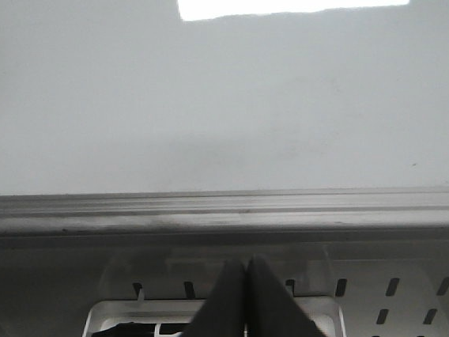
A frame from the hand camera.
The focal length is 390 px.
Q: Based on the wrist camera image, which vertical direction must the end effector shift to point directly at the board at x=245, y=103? up
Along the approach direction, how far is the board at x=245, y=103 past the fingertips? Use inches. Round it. ~4 inches
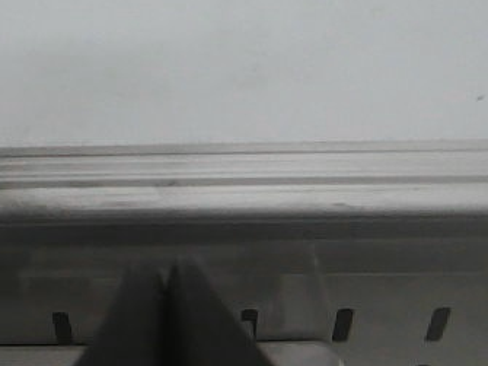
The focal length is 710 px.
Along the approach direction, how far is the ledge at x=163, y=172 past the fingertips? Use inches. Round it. ~3 inches
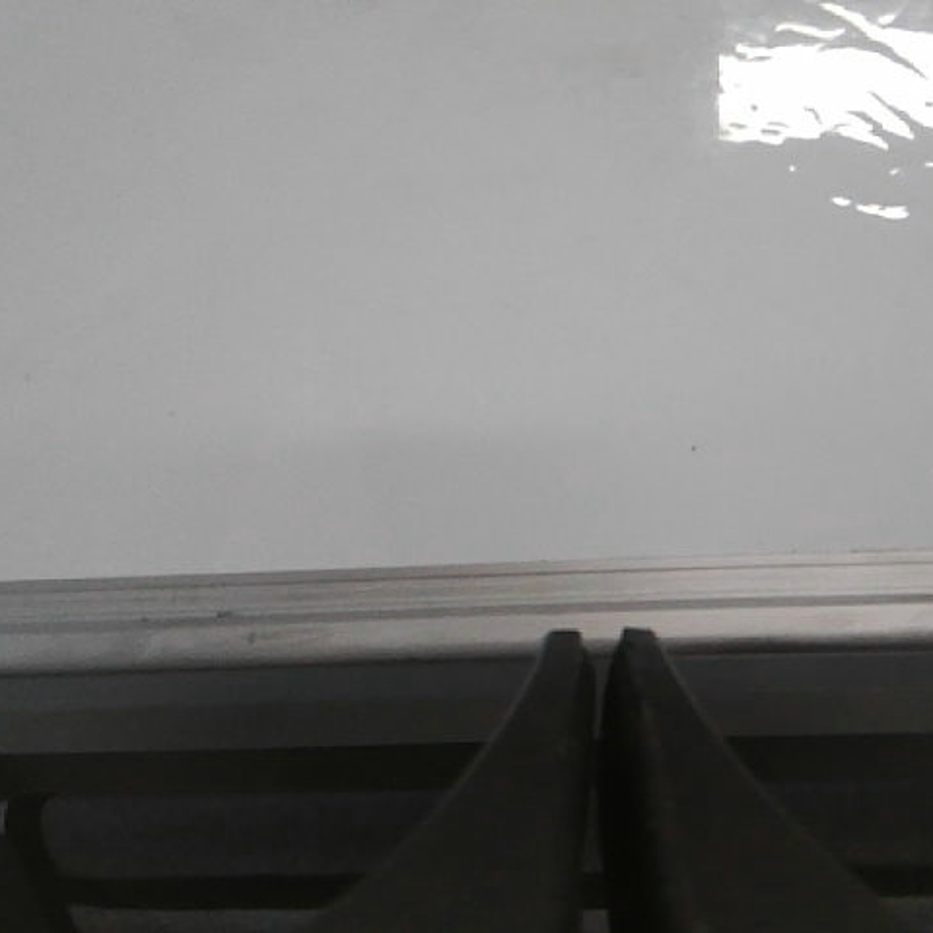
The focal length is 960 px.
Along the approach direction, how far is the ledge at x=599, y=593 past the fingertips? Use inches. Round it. ~3 inches
